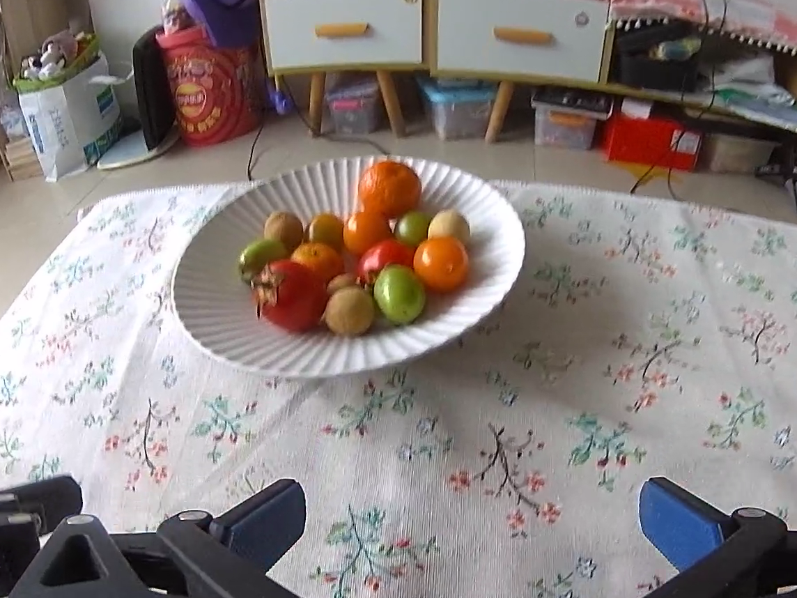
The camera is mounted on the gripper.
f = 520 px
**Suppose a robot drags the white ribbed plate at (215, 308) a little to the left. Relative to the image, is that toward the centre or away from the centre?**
away from the centre

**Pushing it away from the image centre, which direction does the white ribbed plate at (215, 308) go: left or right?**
left

